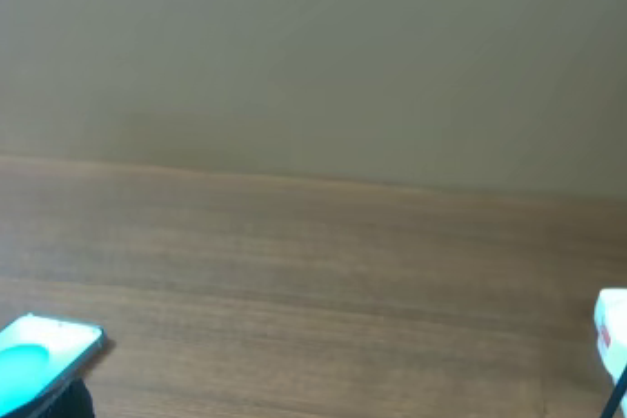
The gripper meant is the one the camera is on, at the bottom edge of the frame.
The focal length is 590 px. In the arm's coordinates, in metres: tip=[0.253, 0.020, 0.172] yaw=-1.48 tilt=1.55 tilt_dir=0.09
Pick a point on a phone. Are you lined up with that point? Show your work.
Phone: at (39, 349)
Where the gripper would land if lowered vertically: below the image
Gap right in the image ≈ -0.207 m
Gap up in the image ≈ 0.219 m
Image right, in the arm's axes = (cos(yaw), sin(yaw)) = (cos(-1.48), sin(-1.48)) = (0.091, -0.996)
Image up, in the arm's axes = (-sin(yaw), cos(yaw)) = (0.996, 0.091)
Move = gap right · image right + gap up · image up = -0.207 · (0.091, -0.996) + 0.219 · (0.996, 0.091) = (0.199, 0.226) m
New position = tip + move = (0.253, 0.020) + (0.199, 0.226) = (0.452, 0.246) m
Distance to move = √(0.199² + 0.226²) = 0.301 m
Lined up (within 0.02 m)? 0.301 ≥ 0.02, so no
